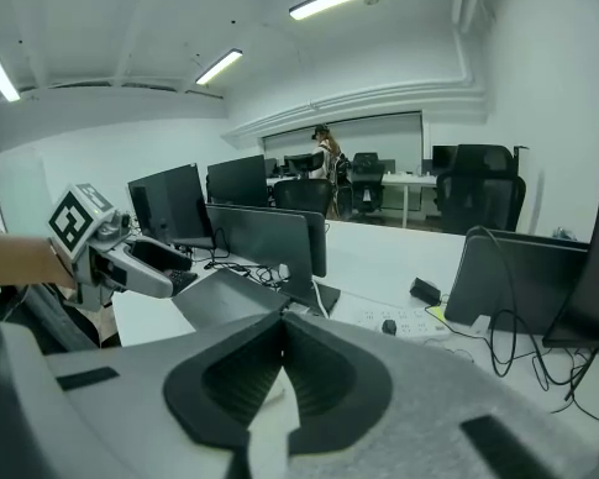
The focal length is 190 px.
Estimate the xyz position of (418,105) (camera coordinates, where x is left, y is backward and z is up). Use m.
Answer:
(-1.917, -2.254, 2.032)

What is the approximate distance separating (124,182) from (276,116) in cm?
336.9

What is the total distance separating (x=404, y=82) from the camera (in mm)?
1811

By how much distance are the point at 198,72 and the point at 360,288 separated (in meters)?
4.993

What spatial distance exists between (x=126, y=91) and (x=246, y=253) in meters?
4.775

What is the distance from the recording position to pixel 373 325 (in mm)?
438

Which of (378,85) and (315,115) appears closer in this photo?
(378,85)

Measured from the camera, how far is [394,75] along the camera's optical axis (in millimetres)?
2093

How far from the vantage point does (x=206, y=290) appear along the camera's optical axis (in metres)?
0.634

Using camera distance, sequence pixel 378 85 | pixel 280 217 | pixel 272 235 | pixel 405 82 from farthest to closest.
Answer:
pixel 378 85, pixel 405 82, pixel 272 235, pixel 280 217

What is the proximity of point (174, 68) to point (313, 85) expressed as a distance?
9.649 ft

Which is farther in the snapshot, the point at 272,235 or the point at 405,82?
the point at 405,82

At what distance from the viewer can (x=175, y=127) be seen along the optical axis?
10.869 feet

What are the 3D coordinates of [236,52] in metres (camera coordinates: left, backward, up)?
(0.846, -1.807, 2.667)

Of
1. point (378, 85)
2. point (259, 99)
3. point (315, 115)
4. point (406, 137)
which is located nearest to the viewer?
point (378, 85)

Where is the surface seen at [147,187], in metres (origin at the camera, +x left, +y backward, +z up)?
(0.783, -0.757, 0.260)

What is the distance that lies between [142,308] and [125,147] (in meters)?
4.050

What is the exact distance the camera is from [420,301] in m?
0.521

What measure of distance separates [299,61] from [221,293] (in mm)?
4167

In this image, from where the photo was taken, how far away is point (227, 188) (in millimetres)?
1048

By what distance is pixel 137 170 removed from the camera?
2832 millimetres

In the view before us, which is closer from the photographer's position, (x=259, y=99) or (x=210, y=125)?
(x=259, y=99)

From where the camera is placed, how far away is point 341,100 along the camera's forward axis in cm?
251.1
